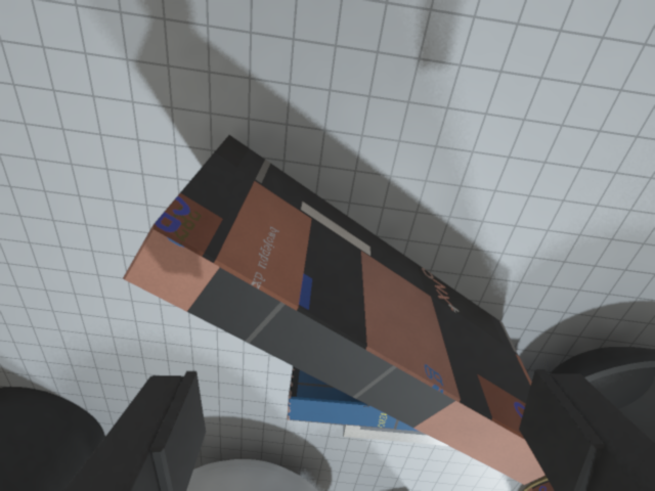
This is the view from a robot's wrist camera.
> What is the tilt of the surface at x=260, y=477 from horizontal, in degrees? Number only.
65
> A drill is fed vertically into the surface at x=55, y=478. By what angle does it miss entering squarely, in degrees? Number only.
87
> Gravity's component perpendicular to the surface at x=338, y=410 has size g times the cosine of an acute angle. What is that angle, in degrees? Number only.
0
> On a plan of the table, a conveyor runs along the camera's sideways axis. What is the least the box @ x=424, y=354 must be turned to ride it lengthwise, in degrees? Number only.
37
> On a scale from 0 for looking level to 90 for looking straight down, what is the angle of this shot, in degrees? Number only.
57
